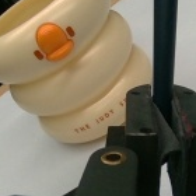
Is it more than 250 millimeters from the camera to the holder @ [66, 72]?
No.
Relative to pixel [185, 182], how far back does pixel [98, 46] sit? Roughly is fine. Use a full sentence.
The additional distance from the camera to pixel [98, 46], beyond pixel [185, 182], is 116 millimeters.
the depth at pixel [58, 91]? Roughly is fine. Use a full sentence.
The distance from the camera to pixel [58, 91] is 197 millimeters.
